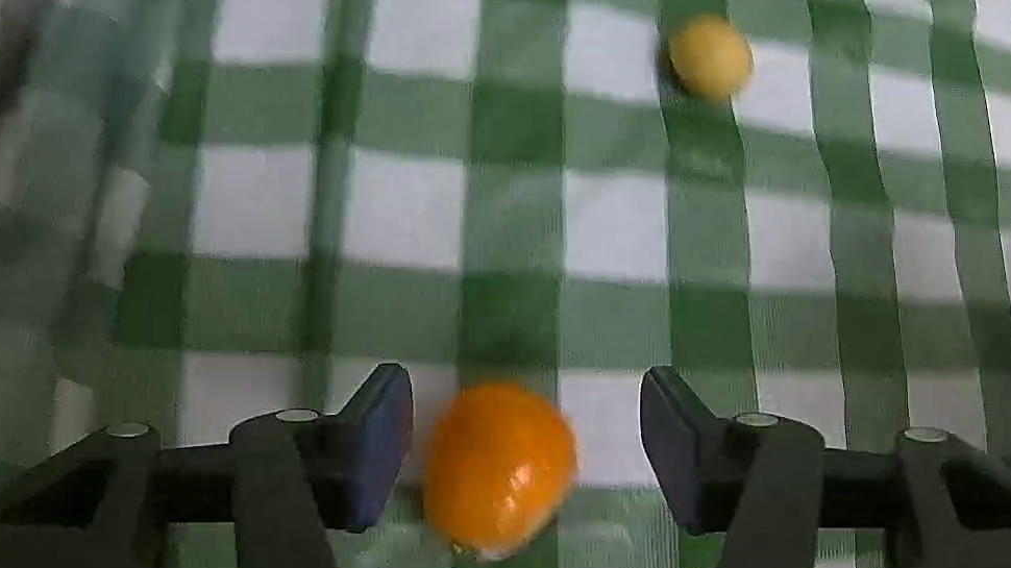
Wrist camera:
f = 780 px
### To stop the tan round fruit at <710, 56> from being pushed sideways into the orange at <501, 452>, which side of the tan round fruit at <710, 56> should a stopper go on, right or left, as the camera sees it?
left

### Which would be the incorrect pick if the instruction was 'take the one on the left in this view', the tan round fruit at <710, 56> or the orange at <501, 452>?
the tan round fruit

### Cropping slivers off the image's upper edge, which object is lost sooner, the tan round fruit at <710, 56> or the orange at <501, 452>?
the tan round fruit

